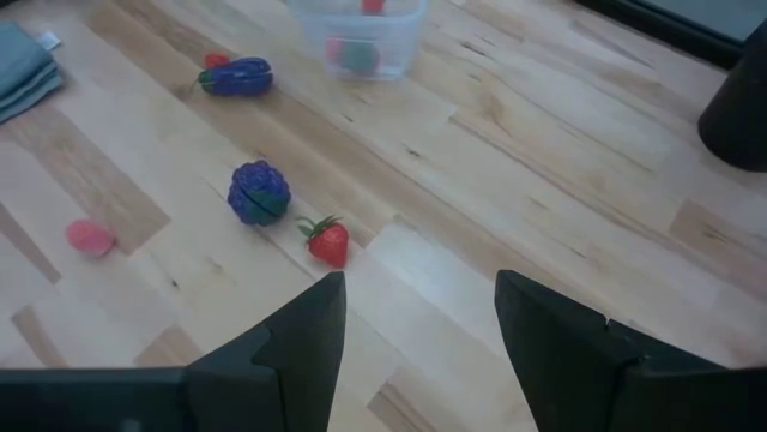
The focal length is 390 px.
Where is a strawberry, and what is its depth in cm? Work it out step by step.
Pixel: (326, 234)
Edge pixels: (323, 219), (323, 261)
Size in the image = 261 - 219 = 42 px
True size ~ 3.3 cm
Distance = focal length * true size / size in the image = 390 * 3.3 / 42 = 30.6 cm
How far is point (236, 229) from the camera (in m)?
0.337
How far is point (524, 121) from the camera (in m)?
0.389
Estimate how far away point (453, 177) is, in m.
0.362
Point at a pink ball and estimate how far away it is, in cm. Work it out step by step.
Pixel: (89, 238)
Edge pixels: (82, 251), (96, 223)
Size in the image = sqrt((96 - 82)**2 + (251 - 223)**2) = 31 px
True size ~ 2.4 cm
Distance = focal length * true size / size in the image = 390 * 2.4 / 31 = 30.2 cm
